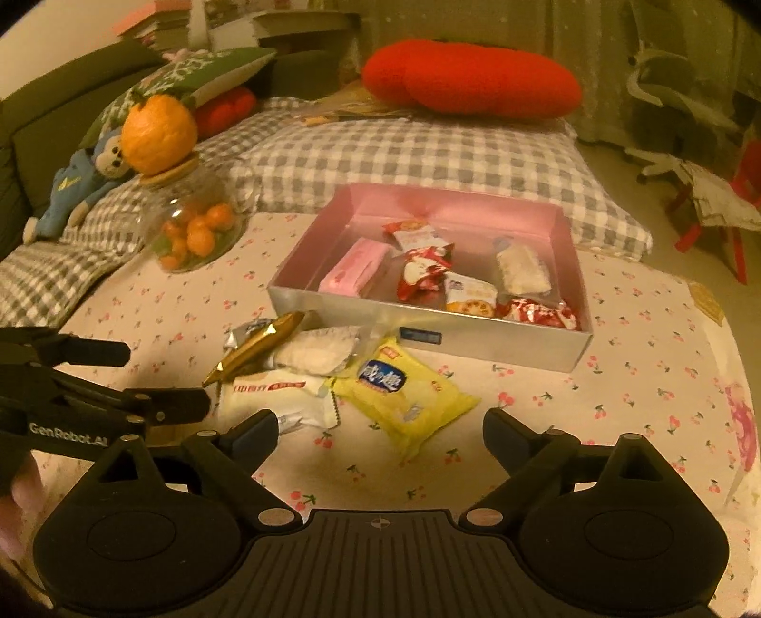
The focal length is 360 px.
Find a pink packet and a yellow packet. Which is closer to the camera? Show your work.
Pink packet: at (352, 277), depth ≈ 29.7 cm
Yellow packet: at (392, 387), depth ≈ 22.9 cm
Depths: 22.9 < 29.7
Answer: yellow packet
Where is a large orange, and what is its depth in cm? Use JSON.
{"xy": [160, 131], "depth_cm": 28.1}
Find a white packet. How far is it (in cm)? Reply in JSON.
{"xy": [299, 400], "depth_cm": 24.2}
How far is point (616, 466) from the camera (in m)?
0.07
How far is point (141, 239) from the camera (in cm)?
36.7
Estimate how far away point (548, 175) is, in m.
0.36
